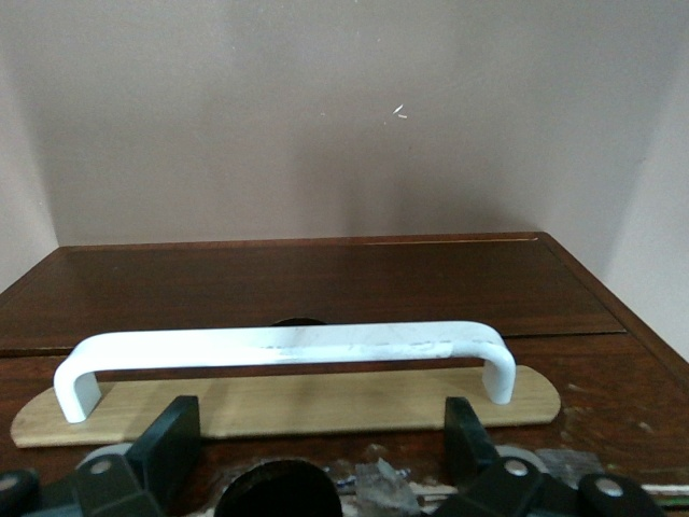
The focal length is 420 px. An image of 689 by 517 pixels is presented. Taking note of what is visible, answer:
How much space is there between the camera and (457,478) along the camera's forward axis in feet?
0.429

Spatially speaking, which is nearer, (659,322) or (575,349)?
(575,349)

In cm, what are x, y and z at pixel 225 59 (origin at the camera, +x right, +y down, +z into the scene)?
(-7.0, -11.6, 23.7)

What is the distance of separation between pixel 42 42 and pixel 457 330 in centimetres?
26.5

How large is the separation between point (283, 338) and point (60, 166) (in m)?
0.216

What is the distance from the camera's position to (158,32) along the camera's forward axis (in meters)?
0.229

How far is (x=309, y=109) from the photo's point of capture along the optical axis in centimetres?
25.2

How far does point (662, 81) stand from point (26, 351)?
37.8 centimetres

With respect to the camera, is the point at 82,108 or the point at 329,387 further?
the point at 82,108

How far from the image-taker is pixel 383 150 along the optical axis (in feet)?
0.874

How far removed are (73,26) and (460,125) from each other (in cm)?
22.7

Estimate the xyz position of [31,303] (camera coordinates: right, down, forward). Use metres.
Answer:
(-0.174, 0.022, 0.227)

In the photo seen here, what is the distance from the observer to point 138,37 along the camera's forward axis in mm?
229

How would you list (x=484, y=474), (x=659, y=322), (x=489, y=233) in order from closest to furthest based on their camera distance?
(x=484, y=474) < (x=489, y=233) < (x=659, y=322)

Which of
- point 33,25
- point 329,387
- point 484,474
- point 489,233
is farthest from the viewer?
point 489,233

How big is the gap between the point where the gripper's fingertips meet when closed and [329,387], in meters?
0.013

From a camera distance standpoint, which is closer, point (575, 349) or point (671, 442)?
point (671, 442)

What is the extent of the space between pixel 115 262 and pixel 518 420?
24.9cm

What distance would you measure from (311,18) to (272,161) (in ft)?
0.276

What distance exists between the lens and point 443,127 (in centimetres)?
26.1

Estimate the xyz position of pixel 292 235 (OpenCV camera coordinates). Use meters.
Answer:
(-0.039, -0.019, 0.294)

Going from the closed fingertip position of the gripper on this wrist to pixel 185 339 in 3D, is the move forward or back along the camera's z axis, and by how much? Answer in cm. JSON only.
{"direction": "back", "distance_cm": 1.8}

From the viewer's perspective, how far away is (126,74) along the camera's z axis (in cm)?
23.8

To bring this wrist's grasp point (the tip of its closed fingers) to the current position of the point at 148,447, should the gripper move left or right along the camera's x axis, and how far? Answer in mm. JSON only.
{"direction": "left", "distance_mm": 46}

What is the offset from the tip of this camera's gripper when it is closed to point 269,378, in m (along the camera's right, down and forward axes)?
(-0.022, -0.015, 0.007)

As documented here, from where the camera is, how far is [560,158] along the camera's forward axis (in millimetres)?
274

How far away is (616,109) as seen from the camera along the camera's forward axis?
0.259 metres
